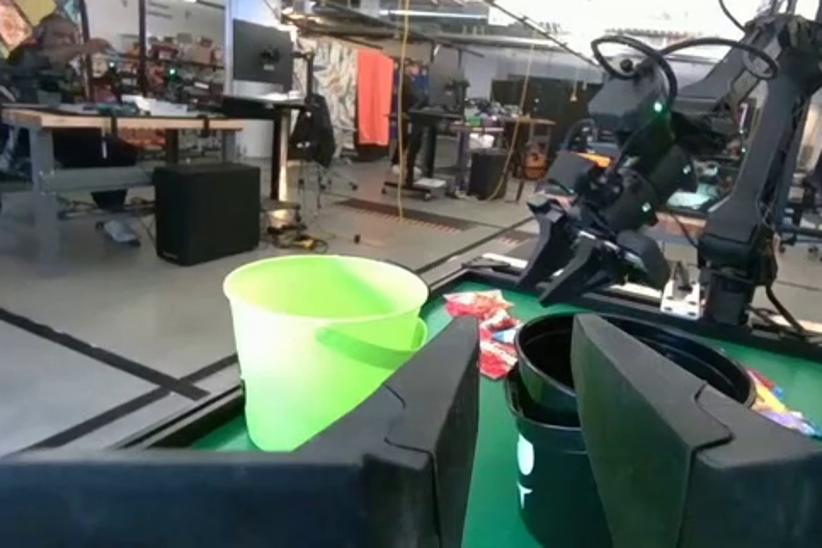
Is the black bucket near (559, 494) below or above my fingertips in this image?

below

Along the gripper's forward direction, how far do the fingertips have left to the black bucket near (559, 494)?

14.9 centimeters

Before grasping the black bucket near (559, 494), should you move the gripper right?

yes

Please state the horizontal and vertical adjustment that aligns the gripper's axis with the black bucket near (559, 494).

right 3.3 centimeters, down 18.2 centimeters

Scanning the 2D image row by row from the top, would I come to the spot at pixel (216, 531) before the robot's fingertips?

no

